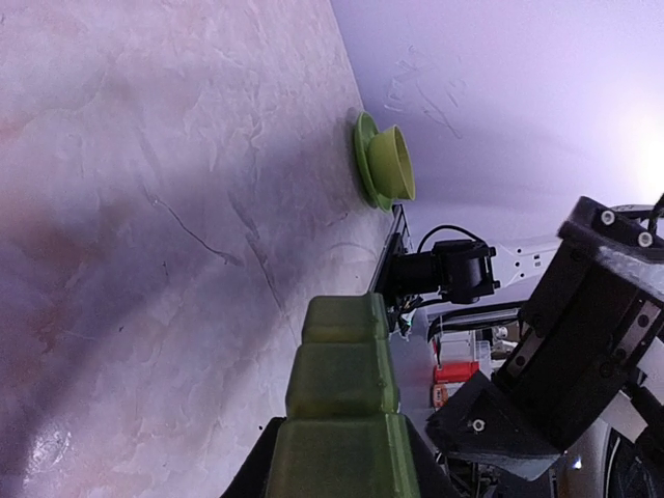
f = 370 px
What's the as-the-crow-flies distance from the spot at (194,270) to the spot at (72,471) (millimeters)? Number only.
114
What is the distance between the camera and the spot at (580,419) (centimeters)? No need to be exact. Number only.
14
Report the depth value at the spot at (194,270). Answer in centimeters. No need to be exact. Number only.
18
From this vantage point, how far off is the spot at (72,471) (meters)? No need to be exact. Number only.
0.09
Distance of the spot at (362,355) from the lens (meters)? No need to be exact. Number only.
0.08
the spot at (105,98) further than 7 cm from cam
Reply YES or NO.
YES.
